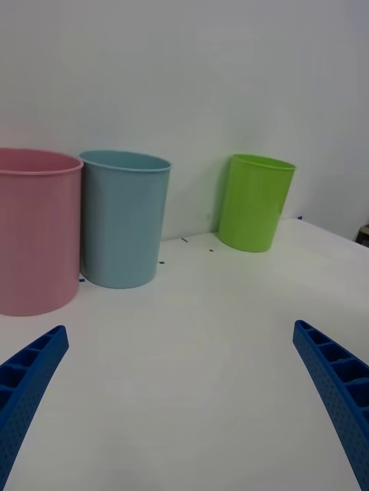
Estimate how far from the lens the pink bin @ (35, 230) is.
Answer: Roughly 40.7 centimetres.
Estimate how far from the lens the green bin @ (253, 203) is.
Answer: Roughly 73.6 centimetres.
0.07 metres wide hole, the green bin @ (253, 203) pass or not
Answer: No.
